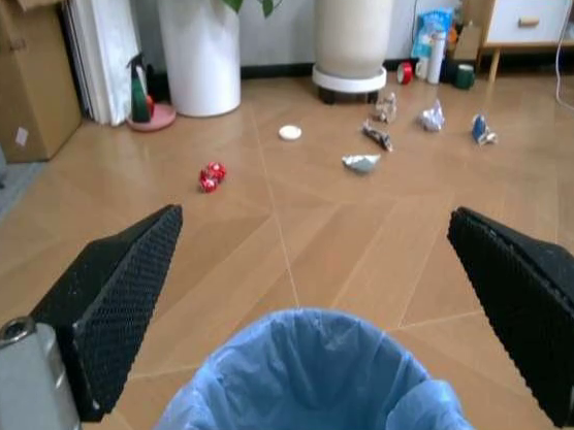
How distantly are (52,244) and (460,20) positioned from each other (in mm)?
2319

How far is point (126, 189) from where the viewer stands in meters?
1.119

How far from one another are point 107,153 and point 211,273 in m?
0.785

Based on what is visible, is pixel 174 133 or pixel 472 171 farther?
pixel 174 133

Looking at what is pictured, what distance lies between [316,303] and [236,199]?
434mm

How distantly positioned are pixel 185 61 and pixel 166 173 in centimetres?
50.9

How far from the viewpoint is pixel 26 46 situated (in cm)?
116.1

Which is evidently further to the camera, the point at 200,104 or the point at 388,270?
the point at 200,104

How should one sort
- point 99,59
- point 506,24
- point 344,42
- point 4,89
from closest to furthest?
point 4,89
point 99,59
point 344,42
point 506,24

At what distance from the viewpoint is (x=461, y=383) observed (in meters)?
0.611

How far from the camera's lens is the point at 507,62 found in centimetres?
232.9

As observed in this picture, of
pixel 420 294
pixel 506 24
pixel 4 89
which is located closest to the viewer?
pixel 420 294

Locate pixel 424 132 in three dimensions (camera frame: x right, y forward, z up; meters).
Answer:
(0.620, 1.477, 0.279)

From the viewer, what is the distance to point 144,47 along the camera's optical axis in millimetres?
1872

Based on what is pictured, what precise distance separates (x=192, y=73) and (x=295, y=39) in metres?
0.794

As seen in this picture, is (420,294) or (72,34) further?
(72,34)

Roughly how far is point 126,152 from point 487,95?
6.229ft

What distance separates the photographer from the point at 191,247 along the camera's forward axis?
89.2 cm

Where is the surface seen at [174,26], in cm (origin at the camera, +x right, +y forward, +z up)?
(-49.0, 143.9, 62.0)

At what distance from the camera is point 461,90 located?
6.332 ft

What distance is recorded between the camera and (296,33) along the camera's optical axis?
2029 millimetres

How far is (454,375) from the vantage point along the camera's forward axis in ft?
2.035

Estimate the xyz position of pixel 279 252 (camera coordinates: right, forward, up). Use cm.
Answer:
(-2.0, 88.2, -7.4)
